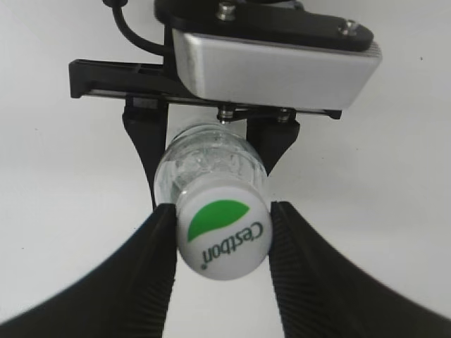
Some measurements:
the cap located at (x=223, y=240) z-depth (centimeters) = 11
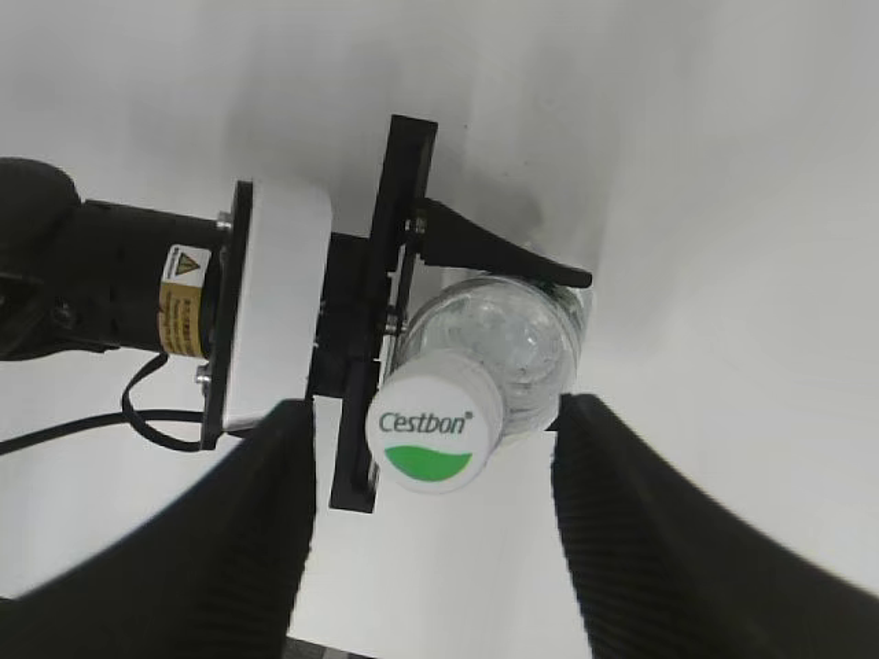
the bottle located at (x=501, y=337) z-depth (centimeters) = 23
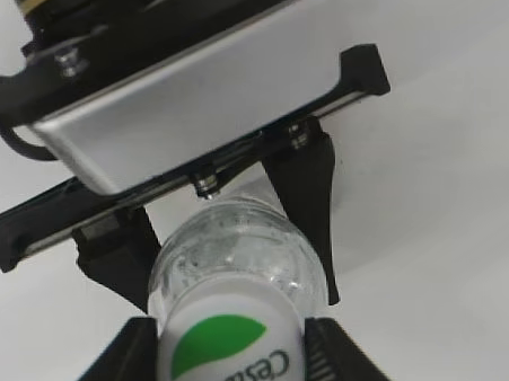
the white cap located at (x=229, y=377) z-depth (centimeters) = 11
